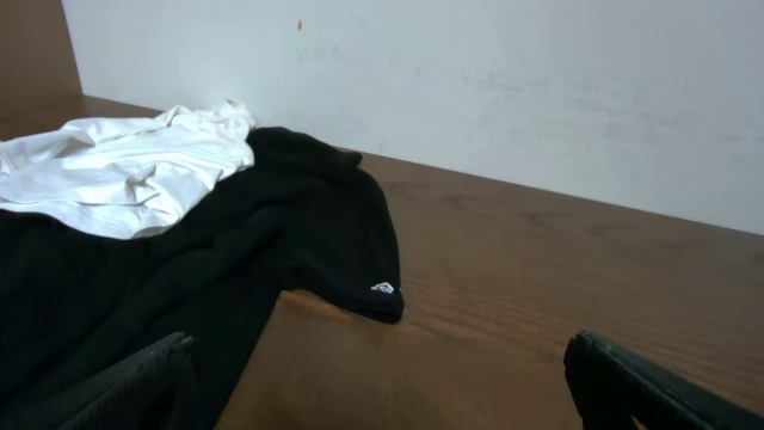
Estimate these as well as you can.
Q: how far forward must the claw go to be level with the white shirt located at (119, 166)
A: 0.290 m
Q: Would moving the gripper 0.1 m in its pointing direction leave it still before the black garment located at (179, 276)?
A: yep
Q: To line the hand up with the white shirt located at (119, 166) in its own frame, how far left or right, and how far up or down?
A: left: 0.261 m, down: 0.051 m
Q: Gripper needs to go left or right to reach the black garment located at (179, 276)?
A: left
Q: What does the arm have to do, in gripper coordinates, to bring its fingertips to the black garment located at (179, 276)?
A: left: 0.161 m, down: 0.104 m, forward: 0.180 m
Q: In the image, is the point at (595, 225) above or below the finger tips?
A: above
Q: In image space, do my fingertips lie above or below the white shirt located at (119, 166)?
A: below
